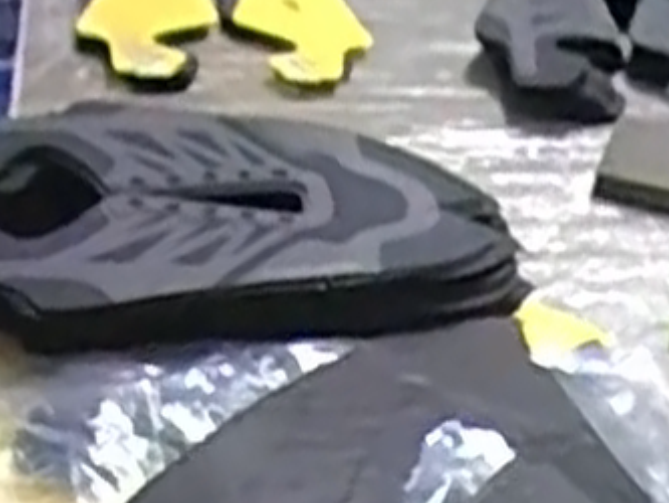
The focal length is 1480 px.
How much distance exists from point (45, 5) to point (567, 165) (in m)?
0.434

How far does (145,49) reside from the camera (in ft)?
3.444

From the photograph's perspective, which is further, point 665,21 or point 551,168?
point 665,21

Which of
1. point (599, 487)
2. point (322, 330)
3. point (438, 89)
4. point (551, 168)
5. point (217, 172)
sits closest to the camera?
point (599, 487)

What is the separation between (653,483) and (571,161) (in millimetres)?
390

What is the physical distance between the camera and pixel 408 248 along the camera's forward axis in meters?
0.759

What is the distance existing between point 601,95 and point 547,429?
409 millimetres

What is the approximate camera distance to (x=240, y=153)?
834 millimetres

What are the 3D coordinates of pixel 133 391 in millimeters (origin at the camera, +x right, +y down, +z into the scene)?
(-92, 64, 673)

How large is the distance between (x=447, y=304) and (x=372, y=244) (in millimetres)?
48

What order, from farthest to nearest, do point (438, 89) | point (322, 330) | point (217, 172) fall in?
point (438, 89) → point (217, 172) → point (322, 330)

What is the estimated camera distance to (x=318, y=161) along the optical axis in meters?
0.818

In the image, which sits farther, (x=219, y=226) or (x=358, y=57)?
(x=358, y=57)

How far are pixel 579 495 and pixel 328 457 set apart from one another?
10.9cm

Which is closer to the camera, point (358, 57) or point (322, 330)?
point (322, 330)

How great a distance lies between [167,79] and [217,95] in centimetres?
3.8

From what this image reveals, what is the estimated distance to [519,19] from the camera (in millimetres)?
1135

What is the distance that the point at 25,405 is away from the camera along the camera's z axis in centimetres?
67.2

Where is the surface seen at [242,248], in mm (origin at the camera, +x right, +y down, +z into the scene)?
(-47, -2, 752)

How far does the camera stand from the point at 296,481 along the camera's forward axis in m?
0.626

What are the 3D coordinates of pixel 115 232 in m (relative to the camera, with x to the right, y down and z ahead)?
(-0.113, -0.010, 0.756)

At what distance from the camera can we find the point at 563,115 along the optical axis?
1.024 metres

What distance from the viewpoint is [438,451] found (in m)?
0.659
